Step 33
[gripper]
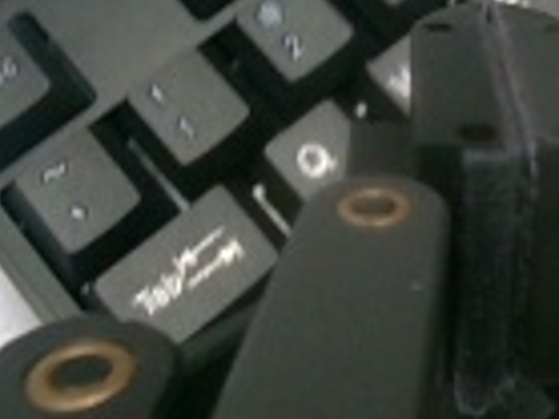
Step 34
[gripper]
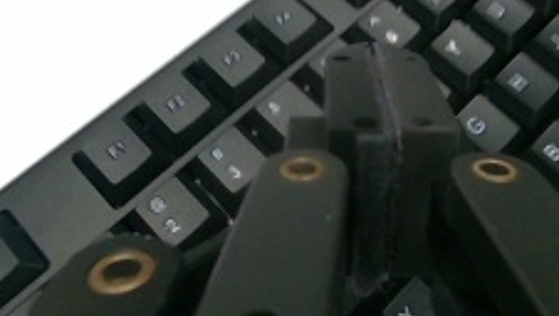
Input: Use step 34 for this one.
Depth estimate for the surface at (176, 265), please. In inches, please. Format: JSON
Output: {"estimate_in": 2.6}
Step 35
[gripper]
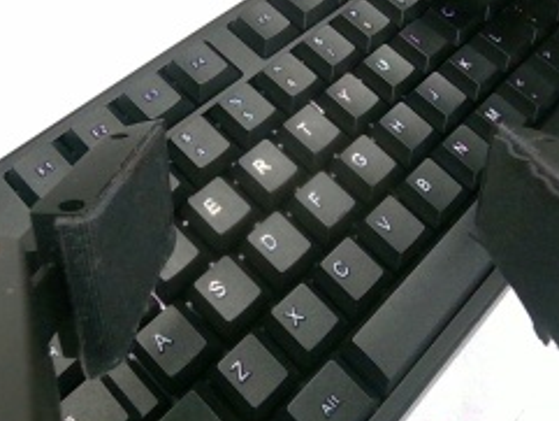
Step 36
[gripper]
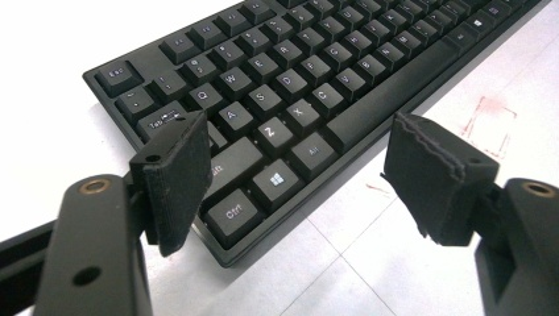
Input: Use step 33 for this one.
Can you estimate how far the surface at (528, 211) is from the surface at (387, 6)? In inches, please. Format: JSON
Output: {"estimate_in": 2.2}
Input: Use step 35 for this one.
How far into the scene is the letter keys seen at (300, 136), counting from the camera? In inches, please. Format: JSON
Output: {"estimate_in": 6.0}
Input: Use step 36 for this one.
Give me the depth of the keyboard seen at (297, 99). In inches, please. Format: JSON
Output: {"estimate_in": 6.1}
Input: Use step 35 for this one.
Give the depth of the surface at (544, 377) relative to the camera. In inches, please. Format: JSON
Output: {"estimate_in": 5.8}
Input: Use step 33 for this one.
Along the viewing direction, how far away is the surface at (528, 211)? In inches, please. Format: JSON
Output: {"estimate_in": 3.1}
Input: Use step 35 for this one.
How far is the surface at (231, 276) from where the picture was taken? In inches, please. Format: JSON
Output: {"estimate_in": 5.3}
